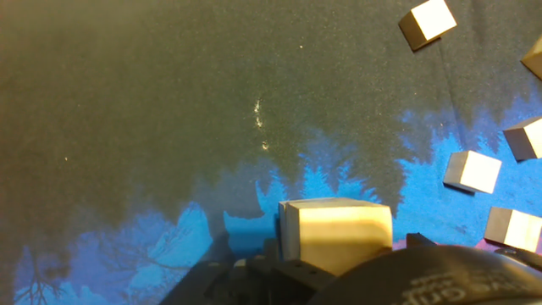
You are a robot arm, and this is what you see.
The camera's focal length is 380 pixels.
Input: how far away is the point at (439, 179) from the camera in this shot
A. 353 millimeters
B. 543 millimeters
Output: A
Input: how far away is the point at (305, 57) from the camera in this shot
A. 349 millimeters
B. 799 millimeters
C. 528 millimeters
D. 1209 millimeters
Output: A
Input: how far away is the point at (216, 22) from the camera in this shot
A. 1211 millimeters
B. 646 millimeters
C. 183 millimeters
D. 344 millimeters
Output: D
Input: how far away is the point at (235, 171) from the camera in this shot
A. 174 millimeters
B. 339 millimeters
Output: B
